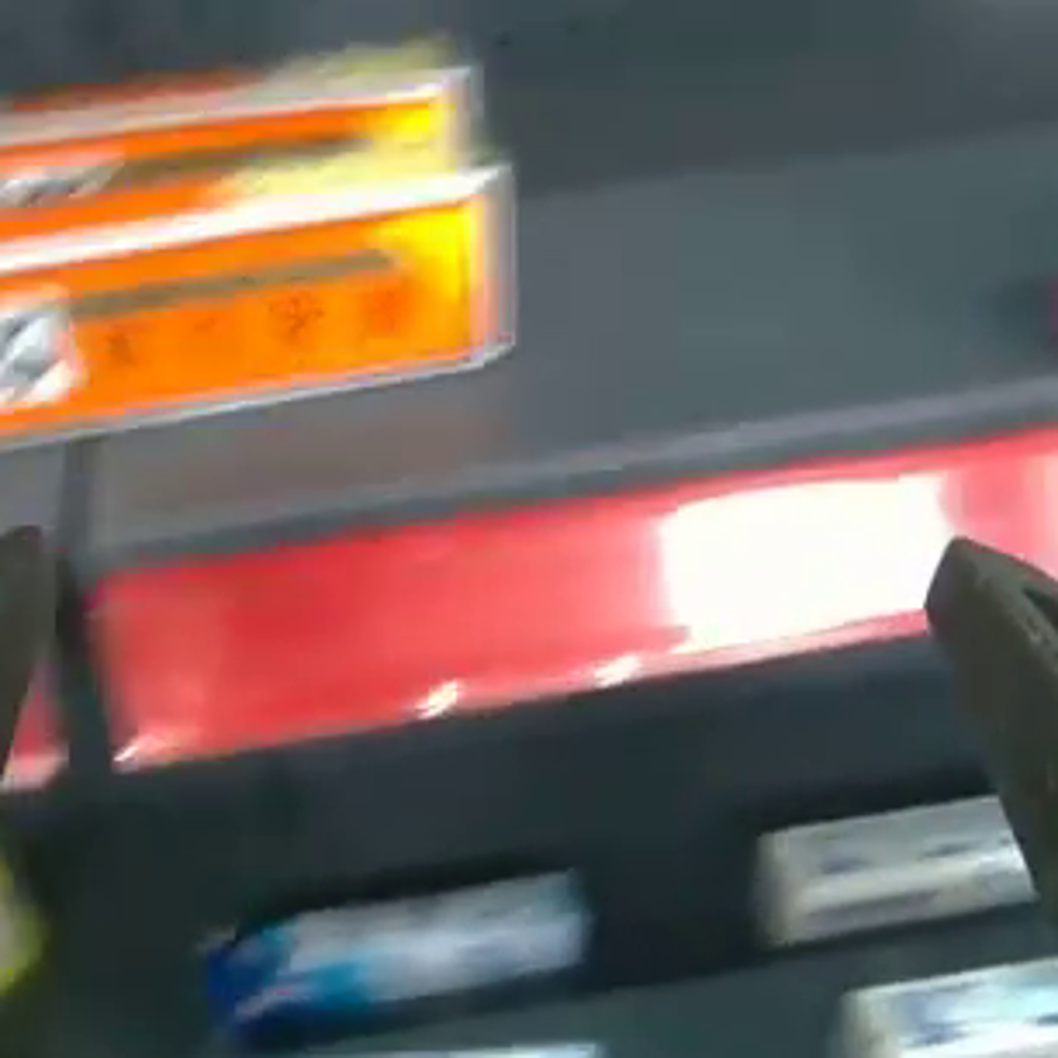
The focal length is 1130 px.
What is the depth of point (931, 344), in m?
0.27
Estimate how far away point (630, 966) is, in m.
0.63
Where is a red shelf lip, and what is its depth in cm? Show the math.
Position in the image: (475, 610)
Edge pixels: (796, 466), (826, 644)
Size in the image = sqrt((826 - 796)**2 + (644 - 466)**2) = 181 px
Physical size ~ 4.1 cm
Depth = focal length * physical size / size in the image = 1130 * 4.1 / 181 = 25.6 cm
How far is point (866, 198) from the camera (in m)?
0.34
